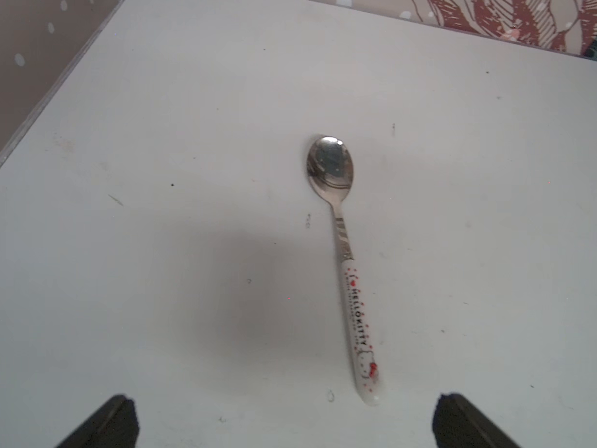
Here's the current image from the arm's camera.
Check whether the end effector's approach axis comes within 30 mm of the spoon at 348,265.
No.
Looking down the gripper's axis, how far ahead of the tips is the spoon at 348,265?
The axial distance from the jaws to the spoon at 348,265 is 121 mm.
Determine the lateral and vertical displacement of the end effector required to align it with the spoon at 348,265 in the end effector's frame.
The in-plane displacement from the gripper axis to the spoon at 348,265 amounts to 40 mm to the right and 36 mm down.
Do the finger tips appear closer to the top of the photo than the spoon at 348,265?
No.
